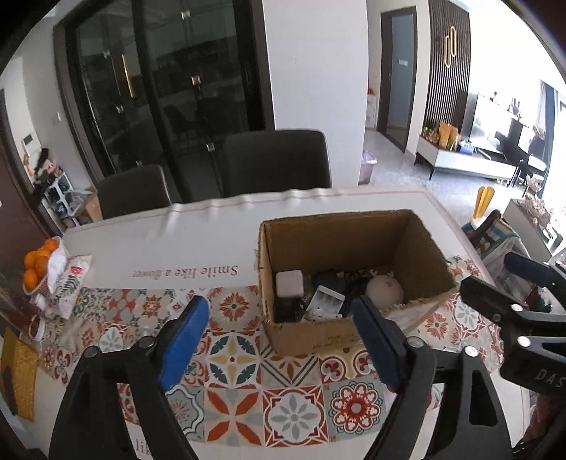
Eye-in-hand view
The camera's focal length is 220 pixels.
Which one is more distant from the lens: the white table at (x=177, y=240) or point (x=217, y=313)? Answer: the white table at (x=177, y=240)
Which one is more distant from the lens: the white cube at (x=289, y=283) or the open cardboard box at (x=307, y=336)? Answer: the white cube
Which one is more distant from the lens: point (x=121, y=128) or the white charger-like case at (x=327, y=300)? Answer: point (x=121, y=128)
Which one is more distant from the lens: point (x=117, y=298) or point (x=168, y=194)? Answer: point (x=168, y=194)
